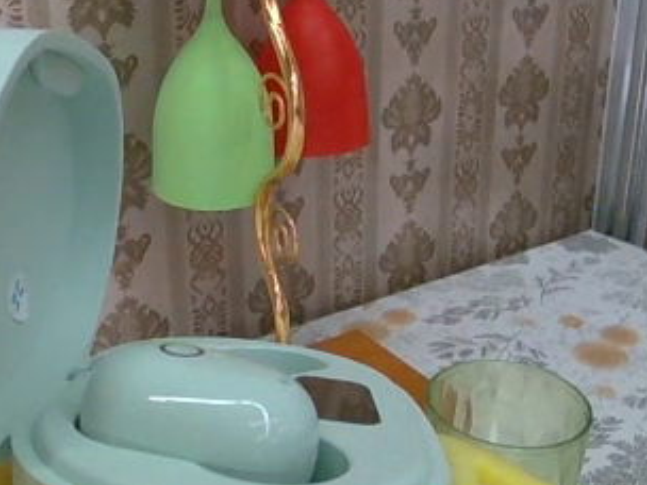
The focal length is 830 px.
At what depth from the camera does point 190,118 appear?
505 mm

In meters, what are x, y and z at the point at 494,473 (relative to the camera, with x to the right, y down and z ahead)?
(0.016, 0.022, 0.083)

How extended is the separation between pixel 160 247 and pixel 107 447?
0.575 metres

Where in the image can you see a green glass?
(213, 120)

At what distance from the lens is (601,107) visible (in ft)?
2.939

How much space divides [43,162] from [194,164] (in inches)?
17.02

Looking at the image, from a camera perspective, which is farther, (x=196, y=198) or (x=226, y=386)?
(x=196, y=198)

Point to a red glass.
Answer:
[324,77]

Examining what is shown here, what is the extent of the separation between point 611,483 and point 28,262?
51.5cm

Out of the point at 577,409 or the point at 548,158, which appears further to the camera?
the point at 548,158

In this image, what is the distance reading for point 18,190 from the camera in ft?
0.263

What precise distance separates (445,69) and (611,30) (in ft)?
0.737

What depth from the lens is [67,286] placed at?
0.096 meters

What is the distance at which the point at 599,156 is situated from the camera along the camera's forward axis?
919 millimetres

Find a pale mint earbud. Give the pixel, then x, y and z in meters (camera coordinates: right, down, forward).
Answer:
(196, 417), at (-0.010, 0.014, 0.067)

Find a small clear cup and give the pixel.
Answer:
[509,422]

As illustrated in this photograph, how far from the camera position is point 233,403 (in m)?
0.068

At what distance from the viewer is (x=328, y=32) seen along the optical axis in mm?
568

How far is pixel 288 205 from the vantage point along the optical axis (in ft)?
2.270

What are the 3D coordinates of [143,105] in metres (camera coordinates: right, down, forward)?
(-0.130, -0.099, 0.585)

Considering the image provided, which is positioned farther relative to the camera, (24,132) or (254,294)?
(254,294)
